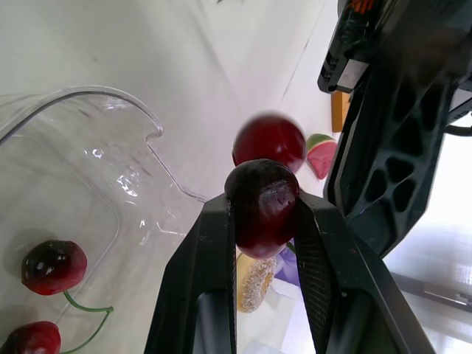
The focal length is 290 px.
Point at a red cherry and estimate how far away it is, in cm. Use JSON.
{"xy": [271, 136], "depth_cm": 11.7}
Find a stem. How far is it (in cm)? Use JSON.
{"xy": [108, 311], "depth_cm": 21.7}
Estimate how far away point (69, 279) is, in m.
0.175
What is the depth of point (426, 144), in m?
0.091
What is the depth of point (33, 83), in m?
0.157
